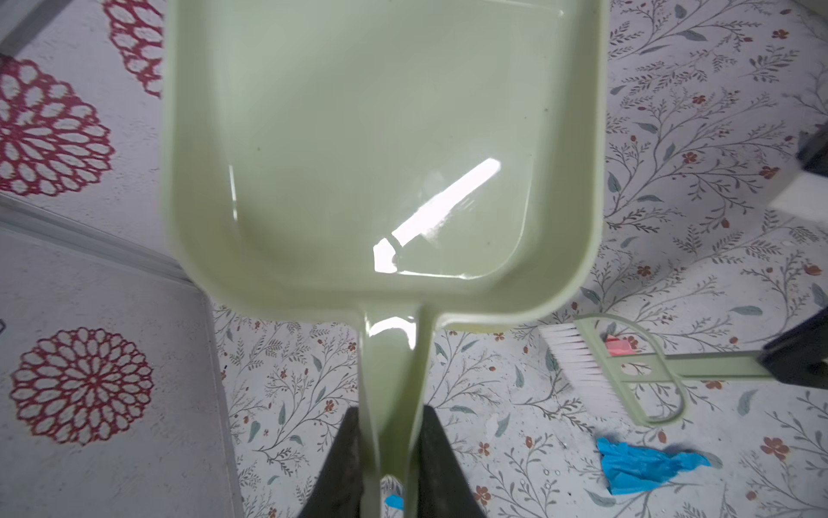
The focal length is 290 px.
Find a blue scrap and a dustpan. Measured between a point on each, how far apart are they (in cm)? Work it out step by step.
Blue scrap: pixel (636, 468), depth ~ 30.7 cm
Dustpan: pixel (384, 139), depth ~ 10.2 cm
Difference in the image plane ~ 36.3 cm
Depth difference = 30.7 - 10.2 = 20.5 cm
Straight-line distance = sqrt(difference in the image plane**2 + depth difference**2) = sqrt(36.3**2 + 20.5**2) = 41.7 cm
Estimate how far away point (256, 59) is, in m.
0.093
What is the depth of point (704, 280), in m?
0.340
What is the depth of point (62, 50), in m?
0.359
